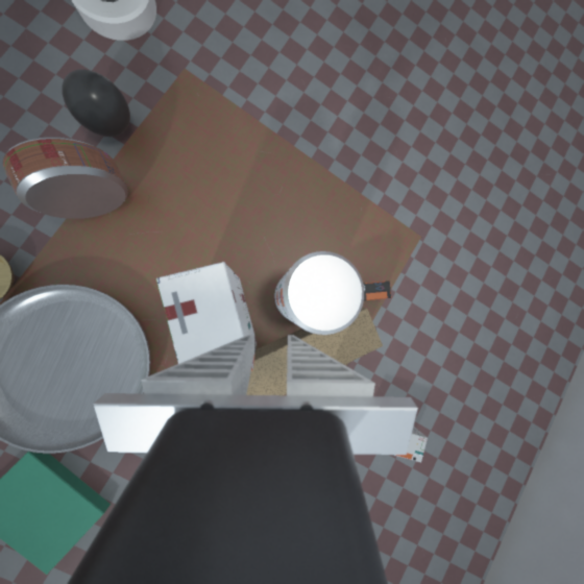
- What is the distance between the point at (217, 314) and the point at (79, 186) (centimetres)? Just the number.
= 19.1
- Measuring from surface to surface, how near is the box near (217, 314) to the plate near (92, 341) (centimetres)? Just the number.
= 6.6
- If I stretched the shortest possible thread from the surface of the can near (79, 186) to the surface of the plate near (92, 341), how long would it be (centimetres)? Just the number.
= 7.0
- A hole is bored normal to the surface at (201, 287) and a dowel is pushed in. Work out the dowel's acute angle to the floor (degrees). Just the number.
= 90
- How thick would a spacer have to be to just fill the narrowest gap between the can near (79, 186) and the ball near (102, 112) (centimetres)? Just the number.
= 3.6
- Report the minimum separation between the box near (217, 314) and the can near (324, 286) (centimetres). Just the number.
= 3.6
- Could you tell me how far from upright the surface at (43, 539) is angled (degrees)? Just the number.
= 90
